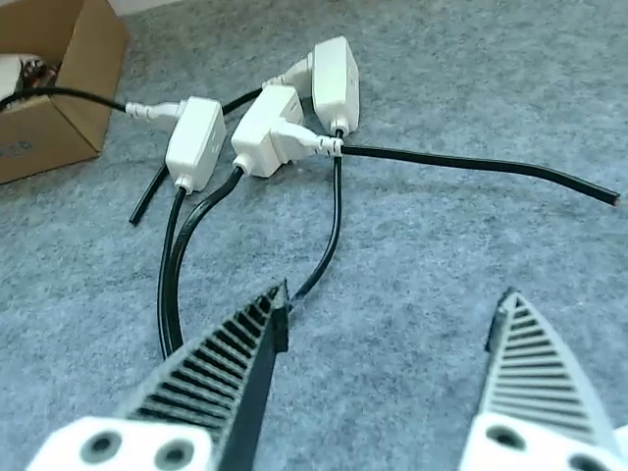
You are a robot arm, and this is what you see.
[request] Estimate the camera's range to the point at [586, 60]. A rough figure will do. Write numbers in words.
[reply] two hundred forty millimetres
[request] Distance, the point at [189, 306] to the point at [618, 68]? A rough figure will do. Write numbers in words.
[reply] two hundred fifty-three millimetres
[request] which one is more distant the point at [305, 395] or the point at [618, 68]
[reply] the point at [618, 68]
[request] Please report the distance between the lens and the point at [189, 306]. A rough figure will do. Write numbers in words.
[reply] two hundred seventeen millimetres
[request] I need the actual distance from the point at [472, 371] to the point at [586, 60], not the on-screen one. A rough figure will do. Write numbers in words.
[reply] one hundred eighty-five millimetres
